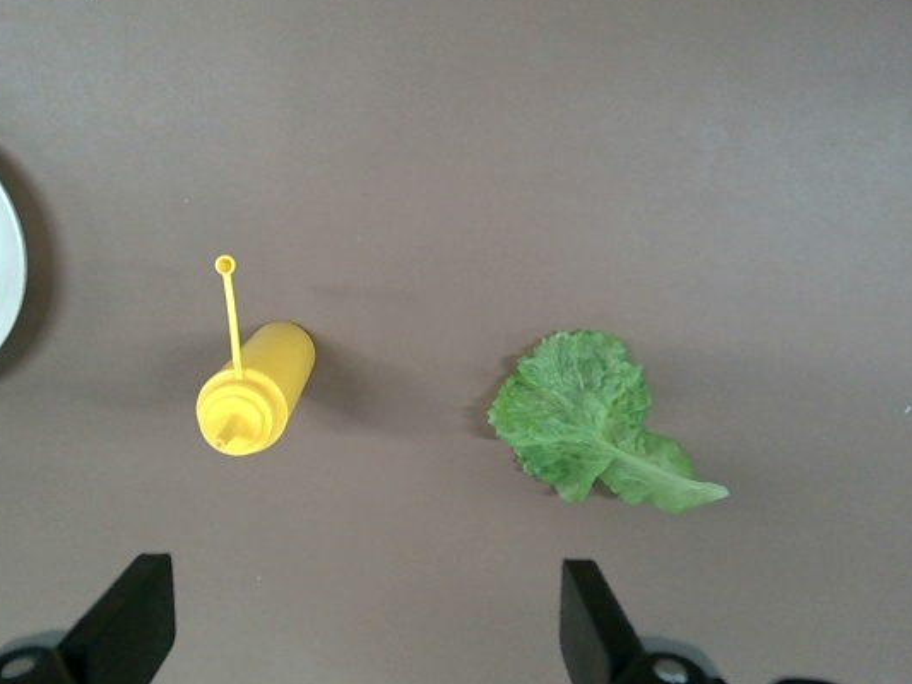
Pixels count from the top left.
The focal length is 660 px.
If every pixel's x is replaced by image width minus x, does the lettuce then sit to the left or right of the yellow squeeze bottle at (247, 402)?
Left
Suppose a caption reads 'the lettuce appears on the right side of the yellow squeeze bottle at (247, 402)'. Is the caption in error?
No
